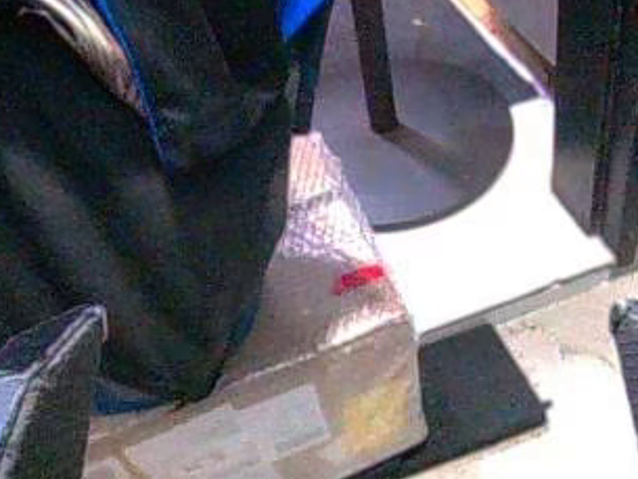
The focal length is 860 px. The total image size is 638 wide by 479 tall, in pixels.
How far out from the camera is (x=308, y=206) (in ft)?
2.44

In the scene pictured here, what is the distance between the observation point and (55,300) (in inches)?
17.74

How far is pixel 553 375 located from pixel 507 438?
0.307ft

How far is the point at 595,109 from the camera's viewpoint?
874 mm

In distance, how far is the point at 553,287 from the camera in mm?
971

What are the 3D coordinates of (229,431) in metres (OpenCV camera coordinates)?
(-0.079, 0.168, 0.743)

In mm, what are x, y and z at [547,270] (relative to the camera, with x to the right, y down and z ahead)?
(251, 34, 969)

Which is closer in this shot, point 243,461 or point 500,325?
point 243,461

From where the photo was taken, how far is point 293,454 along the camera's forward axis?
31.71 inches

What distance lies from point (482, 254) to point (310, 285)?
1.128 ft

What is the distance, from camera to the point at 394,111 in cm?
112.7

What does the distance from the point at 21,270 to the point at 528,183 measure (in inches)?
28.80

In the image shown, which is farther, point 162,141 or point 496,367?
point 496,367

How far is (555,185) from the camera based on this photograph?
3.301 ft

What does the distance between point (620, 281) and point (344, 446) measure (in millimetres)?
385

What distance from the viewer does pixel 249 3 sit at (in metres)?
0.39

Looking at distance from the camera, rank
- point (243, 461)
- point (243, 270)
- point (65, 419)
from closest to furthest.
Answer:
point (65, 419) < point (243, 270) < point (243, 461)

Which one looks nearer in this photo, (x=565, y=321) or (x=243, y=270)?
(x=243, y=270)

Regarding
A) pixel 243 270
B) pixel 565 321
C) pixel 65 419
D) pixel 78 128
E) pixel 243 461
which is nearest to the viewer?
pixel 65 419

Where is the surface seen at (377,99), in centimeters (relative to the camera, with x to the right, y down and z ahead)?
(7.4, -18.1, 110.8)

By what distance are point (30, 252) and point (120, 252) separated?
0.150 ft

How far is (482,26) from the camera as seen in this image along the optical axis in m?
1.23

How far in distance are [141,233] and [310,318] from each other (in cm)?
27.9
